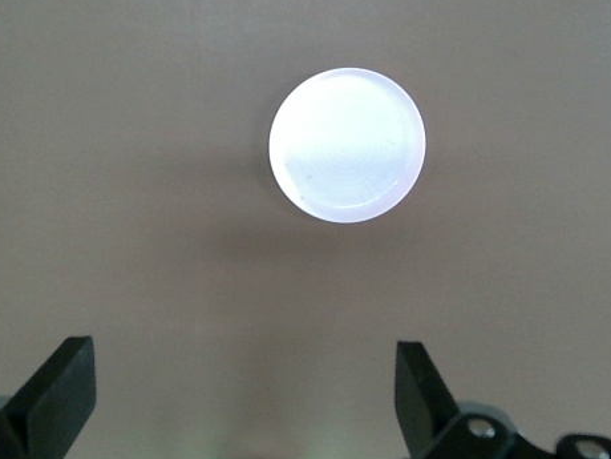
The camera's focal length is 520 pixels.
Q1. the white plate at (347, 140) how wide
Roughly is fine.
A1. 7 inches.

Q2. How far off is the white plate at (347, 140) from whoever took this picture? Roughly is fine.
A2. 24 inches.

